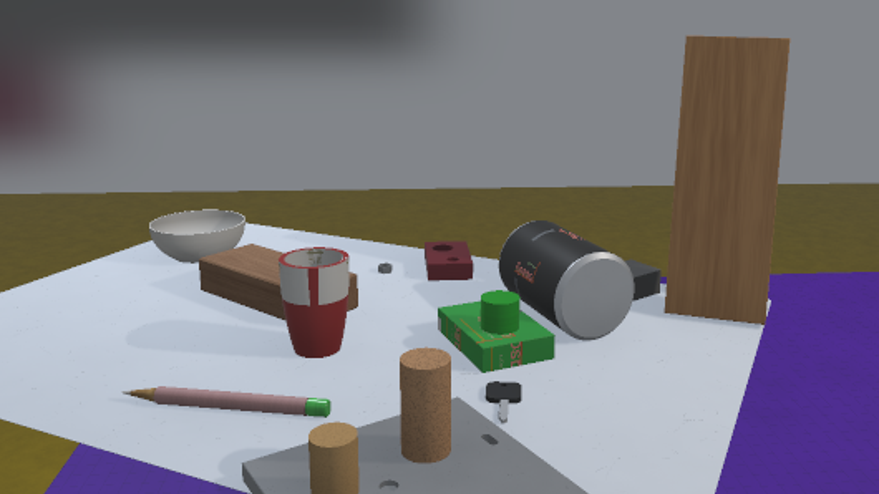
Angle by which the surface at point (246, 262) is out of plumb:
89°
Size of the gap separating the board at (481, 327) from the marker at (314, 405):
4.6 inches
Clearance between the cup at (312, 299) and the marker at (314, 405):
2.9 inches
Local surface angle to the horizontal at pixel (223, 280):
90°
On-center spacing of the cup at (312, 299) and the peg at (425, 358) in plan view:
7.5 inches
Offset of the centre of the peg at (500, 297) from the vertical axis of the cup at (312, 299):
5.6 inches
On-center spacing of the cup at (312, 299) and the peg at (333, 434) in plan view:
8.4 inches
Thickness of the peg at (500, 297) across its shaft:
1.2 inches
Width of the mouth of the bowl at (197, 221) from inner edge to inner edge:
3.6 inches
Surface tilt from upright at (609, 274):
0°
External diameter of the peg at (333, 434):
1.0 inches
